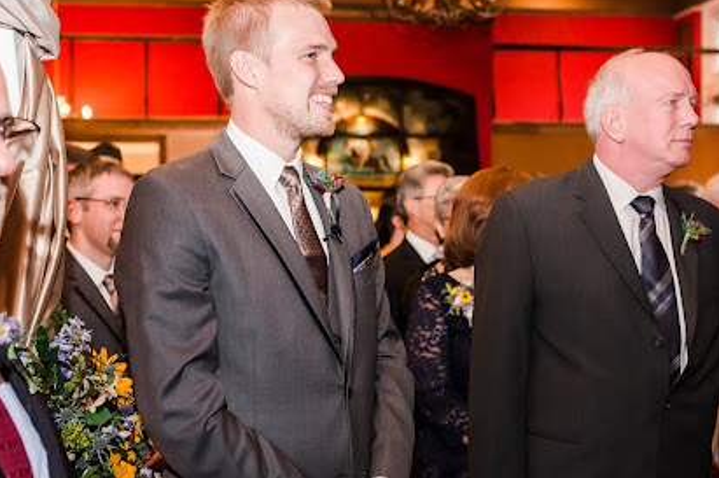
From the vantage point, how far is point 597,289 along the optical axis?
7.68 ft

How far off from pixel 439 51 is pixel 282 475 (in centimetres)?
1149

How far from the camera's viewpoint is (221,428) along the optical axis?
1803mm

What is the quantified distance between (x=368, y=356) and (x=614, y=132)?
878 millimetres

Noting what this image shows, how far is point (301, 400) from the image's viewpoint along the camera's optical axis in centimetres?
193

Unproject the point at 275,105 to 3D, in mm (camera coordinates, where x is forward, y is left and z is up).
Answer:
(2066, 170, 270)

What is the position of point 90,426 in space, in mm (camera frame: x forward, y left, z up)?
(2120, 563, -391)

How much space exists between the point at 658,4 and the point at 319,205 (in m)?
13.9

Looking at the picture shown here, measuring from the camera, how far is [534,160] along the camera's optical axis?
472 inches

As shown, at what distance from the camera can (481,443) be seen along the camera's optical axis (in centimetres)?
236

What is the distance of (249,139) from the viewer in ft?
6.84

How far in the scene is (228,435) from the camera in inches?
71.1

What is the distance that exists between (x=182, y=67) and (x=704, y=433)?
11820 mm

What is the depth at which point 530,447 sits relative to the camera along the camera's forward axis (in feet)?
7.83

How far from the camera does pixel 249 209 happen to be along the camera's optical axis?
1.95m

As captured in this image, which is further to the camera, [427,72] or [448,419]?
[427,72]

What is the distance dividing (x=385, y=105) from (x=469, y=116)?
3.55ft

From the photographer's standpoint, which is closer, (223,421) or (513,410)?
(223,421)

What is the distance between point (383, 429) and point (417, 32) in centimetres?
1126

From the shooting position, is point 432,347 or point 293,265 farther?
point 432,347

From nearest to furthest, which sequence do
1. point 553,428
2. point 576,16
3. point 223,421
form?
point 223,421 → point 553,428 → point 576,16

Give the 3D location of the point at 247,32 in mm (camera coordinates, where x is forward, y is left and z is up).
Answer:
(2099, 230, 425)

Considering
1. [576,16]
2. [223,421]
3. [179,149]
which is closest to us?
[223,421]
